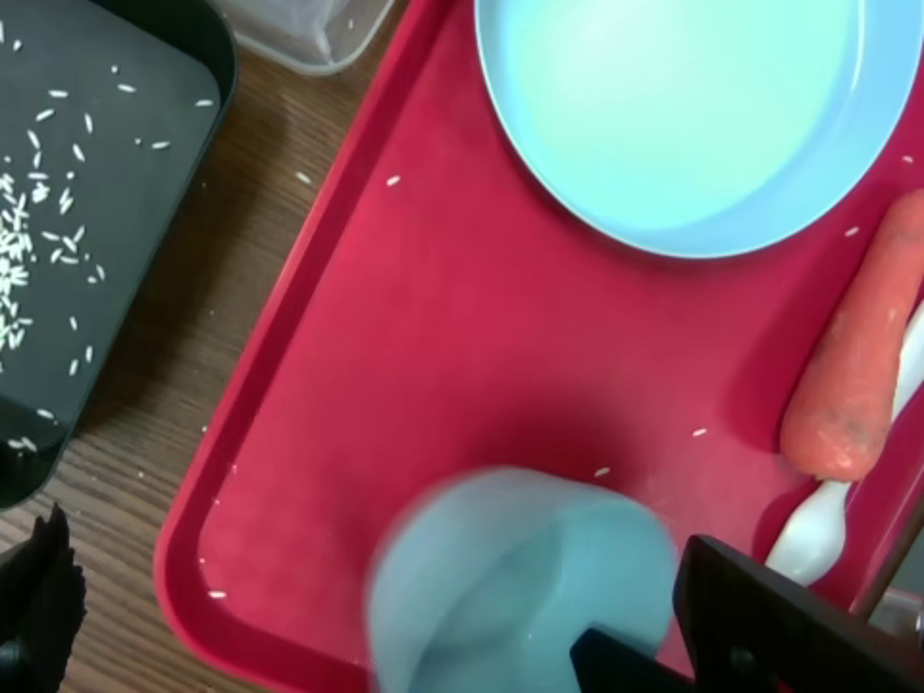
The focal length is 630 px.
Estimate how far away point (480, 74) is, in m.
0.248
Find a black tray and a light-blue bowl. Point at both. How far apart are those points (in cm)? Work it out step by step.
Black tray: at (166, 39), depth ≈ 22.9 cm
Light-blue bowl: at (699, 114), depth ≈ 26.0 cm
Offset in the image plane ≈ 21.4 cm
Depth offset = 26.0 − 22.9 = 3.1 cm
Total distance = √(offset in the image plane² + depth offset²) = √(21.4² + 3.1²) = 21.6 cm
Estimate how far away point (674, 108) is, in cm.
25.9
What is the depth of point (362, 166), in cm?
24.4
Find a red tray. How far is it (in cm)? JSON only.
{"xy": [478, 339], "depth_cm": 26.1}
